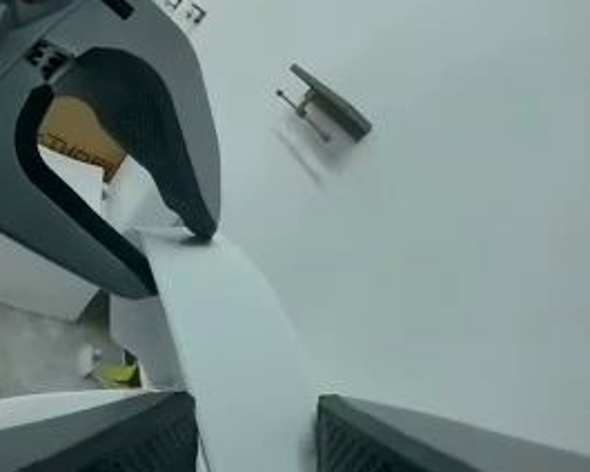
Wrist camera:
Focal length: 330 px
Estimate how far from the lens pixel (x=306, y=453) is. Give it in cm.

Around 10.3 cm

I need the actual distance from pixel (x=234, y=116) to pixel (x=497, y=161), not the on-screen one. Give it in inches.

Around 35.1 in

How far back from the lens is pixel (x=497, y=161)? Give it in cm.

Around 54.1 cm

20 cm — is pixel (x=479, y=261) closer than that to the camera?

No

